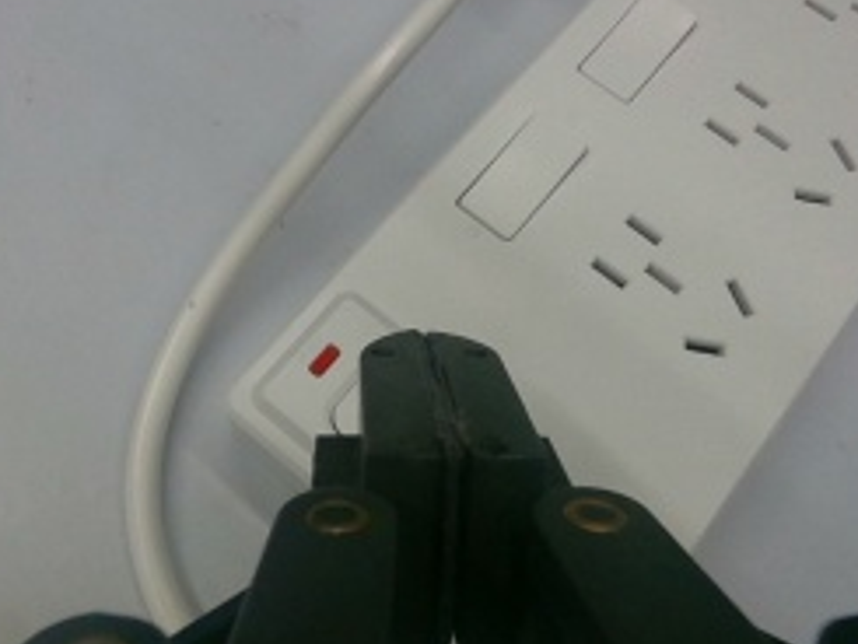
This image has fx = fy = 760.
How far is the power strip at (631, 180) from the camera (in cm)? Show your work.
Actual span ≈ 8.3 cm
Edges: (506, 92), (839, 325)
Span in the image = √((839 - 506)² + (325 - 92)²) = 406 px
Depth = focal length × actual span / span in the image = 760 × 8.3 / 406 = 15.5 cm
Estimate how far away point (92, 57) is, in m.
0.193
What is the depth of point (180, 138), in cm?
18.7
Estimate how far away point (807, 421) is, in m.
0.171
